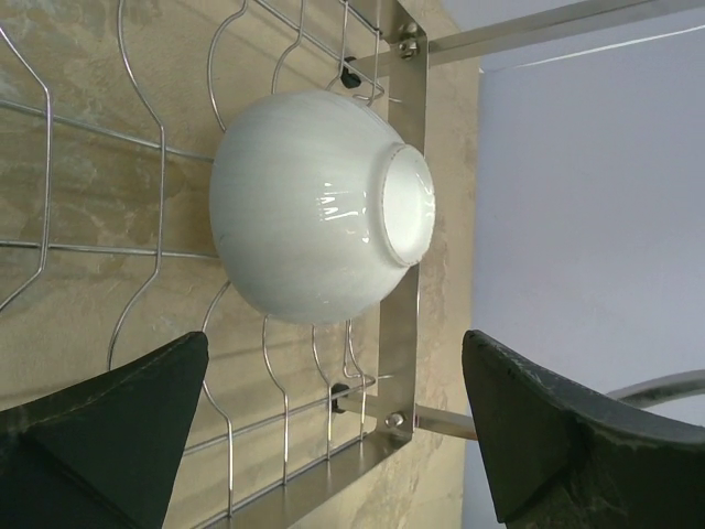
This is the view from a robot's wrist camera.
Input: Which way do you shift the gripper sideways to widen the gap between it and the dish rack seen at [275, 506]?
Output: Right.
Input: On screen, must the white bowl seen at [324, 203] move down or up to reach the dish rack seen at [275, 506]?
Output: Down.
